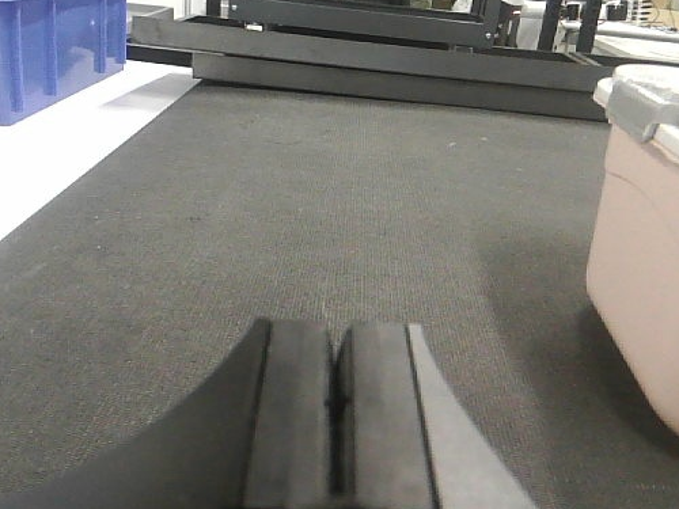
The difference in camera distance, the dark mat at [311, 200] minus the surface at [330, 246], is 9 cm.
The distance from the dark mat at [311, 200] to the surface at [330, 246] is 10 cm.
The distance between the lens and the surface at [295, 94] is 101 cm.
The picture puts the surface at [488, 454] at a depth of 8 cm.
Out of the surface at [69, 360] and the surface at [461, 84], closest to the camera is the surface at [69, 360].
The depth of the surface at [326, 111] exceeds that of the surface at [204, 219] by 38 cm.
